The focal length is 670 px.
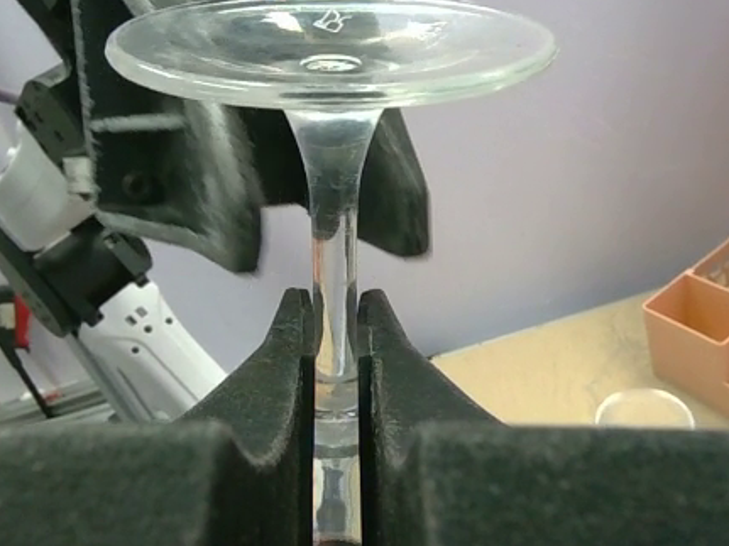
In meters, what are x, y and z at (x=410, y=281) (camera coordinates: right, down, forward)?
(0.054, 0.009, 0.806)

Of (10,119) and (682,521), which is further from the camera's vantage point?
(10,119)

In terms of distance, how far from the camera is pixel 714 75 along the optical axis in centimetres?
68.9

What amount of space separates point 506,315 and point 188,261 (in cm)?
39.4

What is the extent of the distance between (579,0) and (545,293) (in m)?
0.343

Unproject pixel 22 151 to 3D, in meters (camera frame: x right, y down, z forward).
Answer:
(-0.205, -0.073, 0.386)

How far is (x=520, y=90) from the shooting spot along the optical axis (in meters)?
0.689

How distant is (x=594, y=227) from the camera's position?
2.552ft

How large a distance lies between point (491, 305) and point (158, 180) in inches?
27.59

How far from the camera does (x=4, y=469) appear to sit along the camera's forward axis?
0.111ft

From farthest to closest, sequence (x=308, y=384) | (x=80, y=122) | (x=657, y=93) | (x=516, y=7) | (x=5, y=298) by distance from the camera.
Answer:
(x=5, y=298) → (x=657, y=93) → (x=516, y=7) → (x=80, y=122) → (x=308, y=384)

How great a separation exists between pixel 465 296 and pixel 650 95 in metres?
0.306

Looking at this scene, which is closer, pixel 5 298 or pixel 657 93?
pixel 657 93

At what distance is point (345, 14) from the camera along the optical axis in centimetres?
12.8

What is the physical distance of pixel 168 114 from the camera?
156mm

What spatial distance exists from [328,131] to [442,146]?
2.048 feet

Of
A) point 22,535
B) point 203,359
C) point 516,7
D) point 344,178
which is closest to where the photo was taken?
point 22,535

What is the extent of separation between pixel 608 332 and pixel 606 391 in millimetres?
86

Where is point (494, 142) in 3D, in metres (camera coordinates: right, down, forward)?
(0.141, -0.142, 0.719)

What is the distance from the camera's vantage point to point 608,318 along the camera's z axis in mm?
766

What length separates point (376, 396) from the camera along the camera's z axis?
0.292 feet

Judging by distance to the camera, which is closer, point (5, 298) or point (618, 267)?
point (618, 267)

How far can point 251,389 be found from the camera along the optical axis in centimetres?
9.0
